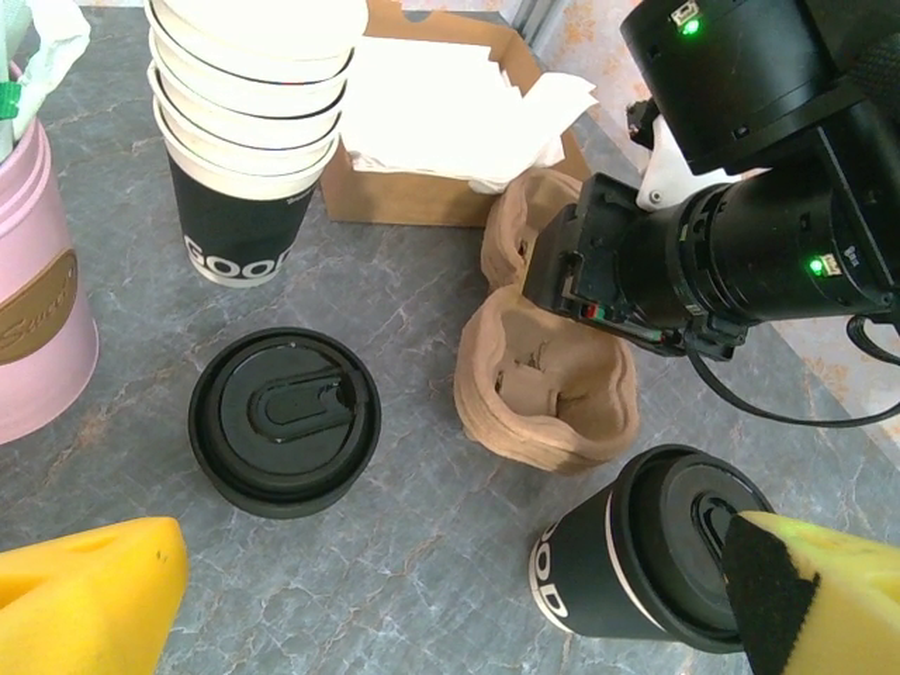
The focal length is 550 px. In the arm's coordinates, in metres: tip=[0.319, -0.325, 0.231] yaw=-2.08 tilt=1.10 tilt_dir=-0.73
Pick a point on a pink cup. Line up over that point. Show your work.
Pink cup: pixel (48, 331)
Spot straight below the gripper: (272, 654)
Error right in the picture ≈ -0.120 m
Error up in the picture ≈ 0.107 m
Picture right, in the arm's axes = (cos(yaw), sin(yaw)) = (cos(-2.08), sin(-2.08)) = (-0.487, -0.873)
Picture up, in the arm's axes = (-sin(yaw), cos(yaw)) = (0.873, -0.487)
Move = error right × picture right + error up × picture up = -0.120 × (-0.487, -0.873) + 0.107 × (0.873, -0.487) = (0.152, 0.053) m
Target = tip + move = (0.319, -0.325) + (0.152, 0.053) = (0.471, -0.272) m
Distance to move = √(0.152² + 0.053²) = 0.161 m
Lined up before the move (within 0.02 m)? 0.161 ≥ 0.02, so no
